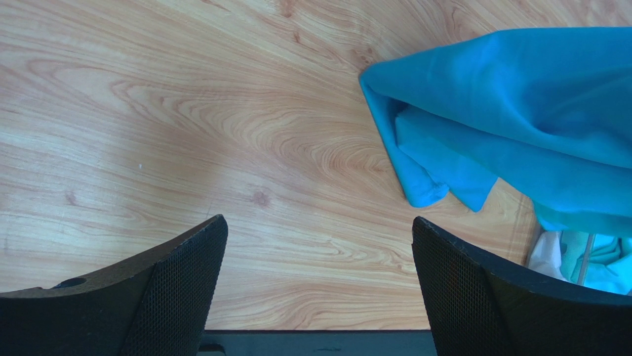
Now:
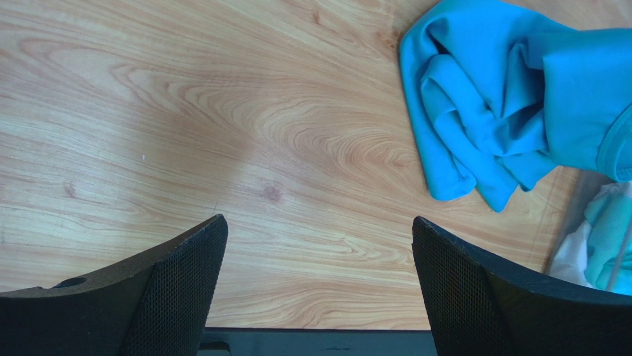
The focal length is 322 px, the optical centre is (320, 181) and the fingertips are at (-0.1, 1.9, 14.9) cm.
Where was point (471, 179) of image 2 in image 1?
[443, 185]
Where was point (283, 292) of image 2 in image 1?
[274, 294]
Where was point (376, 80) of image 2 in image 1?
[354, 93]
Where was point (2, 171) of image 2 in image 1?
[7, 180]
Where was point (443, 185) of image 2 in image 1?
[419, 193]
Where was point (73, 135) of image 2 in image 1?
[75, 146]
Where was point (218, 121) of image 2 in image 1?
[210, 132]
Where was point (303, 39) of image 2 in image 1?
[286, 56]
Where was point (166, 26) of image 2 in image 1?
[161, 46]
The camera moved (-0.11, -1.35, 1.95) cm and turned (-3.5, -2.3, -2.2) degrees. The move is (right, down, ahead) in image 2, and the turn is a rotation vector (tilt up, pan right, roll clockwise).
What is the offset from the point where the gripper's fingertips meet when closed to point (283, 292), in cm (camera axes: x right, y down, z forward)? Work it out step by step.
In image 1: (274, 294)
Lens distortion: small
With the camera's turn undone = (274, 294) rotated by (3.5, 2.3, 2.2) degrees = (284, 270)
Parallax in y = 270 − 292 = -22 px
Pixels from centre = 270 − 181 = 89 px
Depth = (focal length × move down − pixels from centre × move ahead) ÷ parallax = (322 × (-1.35) − 89 × 1.95) ÷ (-22) = (-434.7 − 173.55) ÷ (-22) = -608.25 ÷ (-22) = 27.6 cm
Right of the camera = (x − centre x) × depth ÷ focal length = (283 − 320) × 27.6 ÷ 322 = -3.2 cm
Down from the camera = (y − centre y) × depth ÷ focal length = (292 − 181) × 27.6 ÷ 322 = 9.5 cm
Offset = (right, down, depth) − fingertips = (-3.2, 9.5, 27.6) − (-0.1, 1.9, 14.9) = (-3.1, 7.6, 12.7) cm
If I closed now, would that point be between the fingertips? no
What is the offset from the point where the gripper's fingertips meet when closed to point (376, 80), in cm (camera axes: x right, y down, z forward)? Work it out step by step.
In image 1: (354, 93)
Lens distortion: small
With the camera's turn undone = (354, 93) rotated by (3.5, 2.3, 2.2) degrees = (372, 73)
Parallax in y = 73 − 80 = -7 px, too small to triangulate
Depth ≈ 28.2 cm
Right of the camera = (x − centre x) × depth ÷ focal length = (376 − 320) × 28.2 ÷ 322 = 4.9 cm
Down from the camera = (y − centre y) × depth ÷ focal length = (80 − 181) × 28.2 ÷ 322 = -8.8 cm
Offset = (right, down, depth) − fingertips = (4.9, -8.8, 28.2) − (-0.1, 1.9, 14.9) = (5.0, -10.7, 13.3) cm
If I closed now, would that point be between the fingertips? no
